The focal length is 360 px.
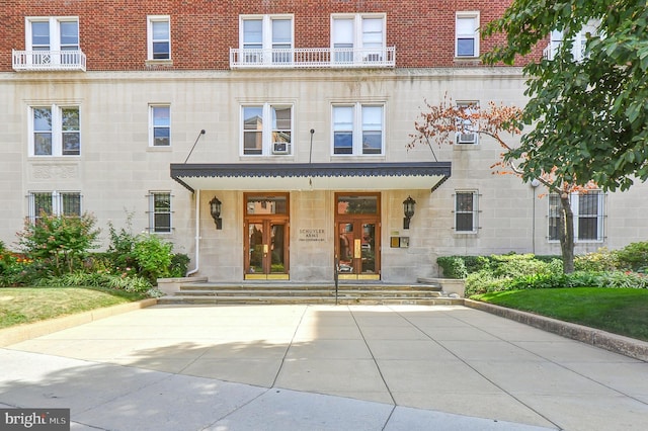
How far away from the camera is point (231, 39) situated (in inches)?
584

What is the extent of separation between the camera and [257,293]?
12.1 m

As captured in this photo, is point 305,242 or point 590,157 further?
point 305,242

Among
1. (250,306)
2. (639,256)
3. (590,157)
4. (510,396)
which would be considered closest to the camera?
(510,396)

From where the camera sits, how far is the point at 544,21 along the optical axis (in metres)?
6.10

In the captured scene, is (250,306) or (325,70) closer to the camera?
(250,306)

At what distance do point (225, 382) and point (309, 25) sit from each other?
46.7 feet

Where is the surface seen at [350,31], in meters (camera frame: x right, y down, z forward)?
(1.10, -7.55, 14.95)

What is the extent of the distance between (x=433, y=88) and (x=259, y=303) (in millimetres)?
10629

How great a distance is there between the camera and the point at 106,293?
9891 millimetres

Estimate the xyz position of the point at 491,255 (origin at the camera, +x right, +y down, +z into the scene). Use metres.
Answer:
(6.39, 1.52, 13.86)

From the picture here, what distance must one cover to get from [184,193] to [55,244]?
474 centimetres

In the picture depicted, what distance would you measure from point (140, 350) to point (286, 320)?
3.40 metres

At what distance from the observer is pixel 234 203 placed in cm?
1464

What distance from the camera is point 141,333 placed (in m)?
7.26

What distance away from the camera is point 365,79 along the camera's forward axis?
48.1 feet

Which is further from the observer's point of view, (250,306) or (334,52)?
(334,52)

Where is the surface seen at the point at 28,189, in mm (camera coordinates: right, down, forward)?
(-11969, -1047, 14750)

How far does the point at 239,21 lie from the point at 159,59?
11.9ft

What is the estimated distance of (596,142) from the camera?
5836 mm

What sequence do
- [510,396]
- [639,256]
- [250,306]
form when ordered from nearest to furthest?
[510,396] < [250,306] < [639,256]

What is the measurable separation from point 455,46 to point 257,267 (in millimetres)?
11984

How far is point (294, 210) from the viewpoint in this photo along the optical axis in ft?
47.9
